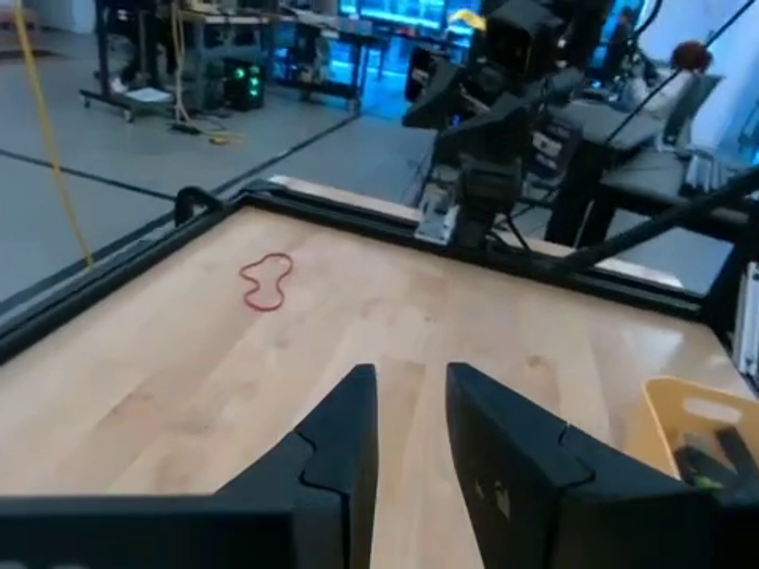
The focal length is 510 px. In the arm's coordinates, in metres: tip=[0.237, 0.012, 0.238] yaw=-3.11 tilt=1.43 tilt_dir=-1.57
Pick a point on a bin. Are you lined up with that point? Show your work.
Bin: pixel (683, 408)
Where the gripper would land if lowered straight down: below the picture
Error right in the picture ≈ 0.309 m
Error up in the picture ≈ 0.252 m
Picture right, in the arm's axes = (cos(yaw), sin(yaw)) = (cos(-3.11), sin(-3.11)) = (-1.000, -0.032)
Picture up, in the arm's axes = (-sin(yaw), cos(yaw)) = (0.032, -1.000)
Move = error right × picture right + error up × picture up = 0.309 × (-1.000, -0.032) + 0.252 × (0.032, -1.000) = (-0.301, -0.262) m
New position = tip + move = (0.237, 0.012) + (-0.301, -0.262) = (-0.064, -0.250) m
Distance to move = √((-0.301)² + (-0.262)²) = 0.399 m
Lined up (within 0.02 m)? 0.399 ≥ 0.02, so no
